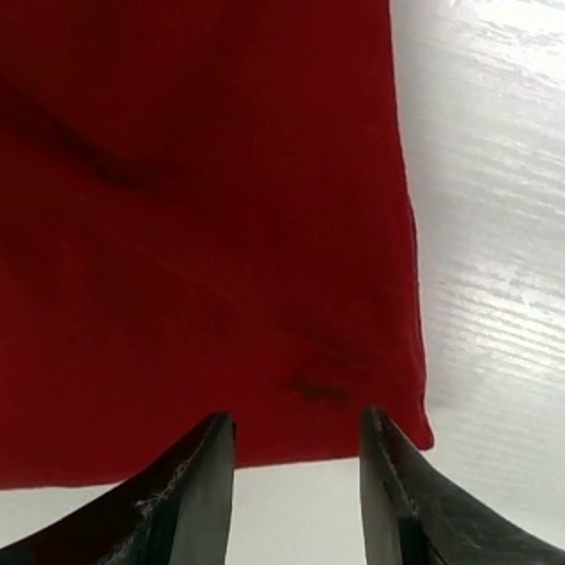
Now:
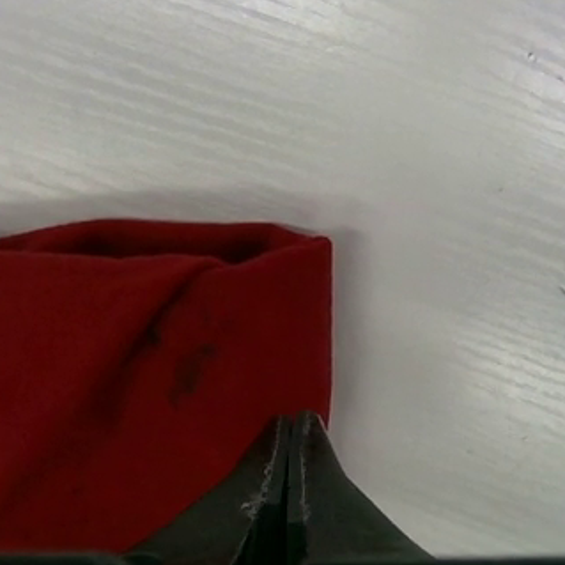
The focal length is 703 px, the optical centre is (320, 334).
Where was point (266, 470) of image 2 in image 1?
on the gripper
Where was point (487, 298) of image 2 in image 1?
out of view
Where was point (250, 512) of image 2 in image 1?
on the gripper
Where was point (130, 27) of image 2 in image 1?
out of view
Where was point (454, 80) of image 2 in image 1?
out of view
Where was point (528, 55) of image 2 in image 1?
out of view
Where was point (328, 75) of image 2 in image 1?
out of view
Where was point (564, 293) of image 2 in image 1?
out of view
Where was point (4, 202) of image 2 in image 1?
out of view
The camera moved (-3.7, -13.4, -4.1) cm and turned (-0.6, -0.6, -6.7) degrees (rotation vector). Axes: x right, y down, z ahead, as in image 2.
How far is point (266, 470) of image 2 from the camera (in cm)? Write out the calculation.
Same point in image 1: it moves with the camera, so can't triangulate
Depth by eye ≈ 10.8 cm
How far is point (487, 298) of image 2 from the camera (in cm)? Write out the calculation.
Same point in image 1: out of view, so can't triangulate
Depth by eye ≈ 19.0 cm
